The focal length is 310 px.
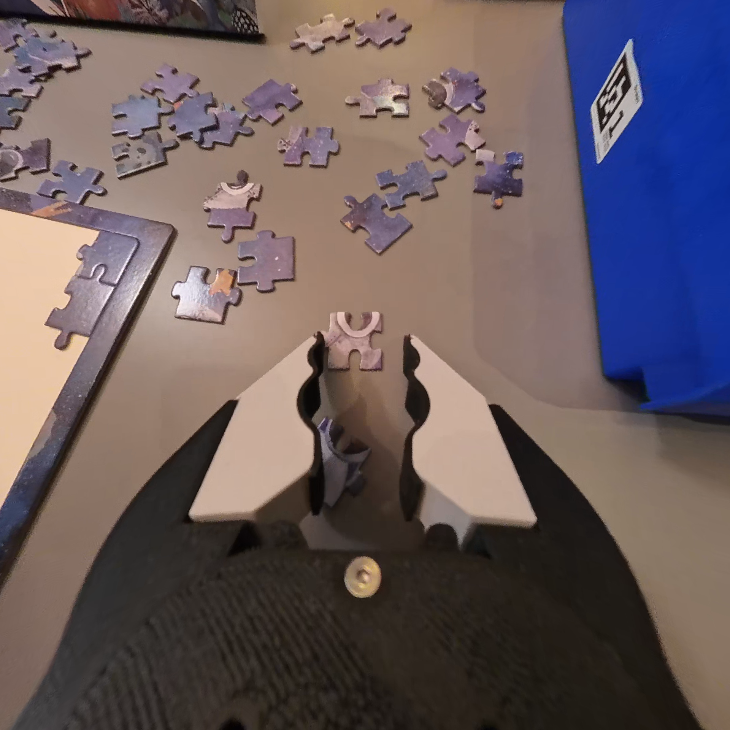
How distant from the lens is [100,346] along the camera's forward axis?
0.162m

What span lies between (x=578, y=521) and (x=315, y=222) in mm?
180

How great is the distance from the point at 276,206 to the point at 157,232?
0.232 feet

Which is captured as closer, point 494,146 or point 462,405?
point 462,405

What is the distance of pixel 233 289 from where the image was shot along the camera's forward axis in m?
0.168

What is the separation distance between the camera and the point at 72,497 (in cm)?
14.3

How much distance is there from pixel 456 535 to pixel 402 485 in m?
0.082

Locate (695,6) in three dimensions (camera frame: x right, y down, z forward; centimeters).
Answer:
(11.3, -12.2, 10.4)

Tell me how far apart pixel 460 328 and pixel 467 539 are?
0.365 ft

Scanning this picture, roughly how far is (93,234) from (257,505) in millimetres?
212

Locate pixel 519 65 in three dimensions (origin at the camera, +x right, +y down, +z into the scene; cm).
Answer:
(10.3, -20.0, 20.4)

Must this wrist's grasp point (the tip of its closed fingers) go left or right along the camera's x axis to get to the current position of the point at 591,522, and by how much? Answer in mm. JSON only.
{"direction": "right", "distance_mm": 46}

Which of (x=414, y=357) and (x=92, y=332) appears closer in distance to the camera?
(x=414, y=357)

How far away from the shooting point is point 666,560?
0.414 feet

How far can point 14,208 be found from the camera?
189 mm

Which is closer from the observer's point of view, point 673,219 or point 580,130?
point 673,219

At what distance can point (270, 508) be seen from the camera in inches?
2.53

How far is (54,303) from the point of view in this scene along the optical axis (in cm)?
17.1

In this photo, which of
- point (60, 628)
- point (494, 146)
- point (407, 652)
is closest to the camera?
point (407, 652)

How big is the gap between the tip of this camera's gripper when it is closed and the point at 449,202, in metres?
0.098

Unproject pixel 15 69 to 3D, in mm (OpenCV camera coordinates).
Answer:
(-254, -214, 222)

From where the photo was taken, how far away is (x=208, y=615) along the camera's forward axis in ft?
0.149

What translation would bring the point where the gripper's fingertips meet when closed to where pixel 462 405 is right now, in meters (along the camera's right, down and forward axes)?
(0.029, 0.026, -0.061)

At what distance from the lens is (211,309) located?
165 mm

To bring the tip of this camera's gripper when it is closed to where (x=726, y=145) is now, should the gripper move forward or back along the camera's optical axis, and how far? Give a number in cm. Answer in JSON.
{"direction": "back", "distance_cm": 6.2}

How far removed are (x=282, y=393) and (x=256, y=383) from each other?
0.035ft

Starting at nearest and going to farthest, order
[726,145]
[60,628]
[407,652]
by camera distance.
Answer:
[407,652]
[726,145]
[60,628]
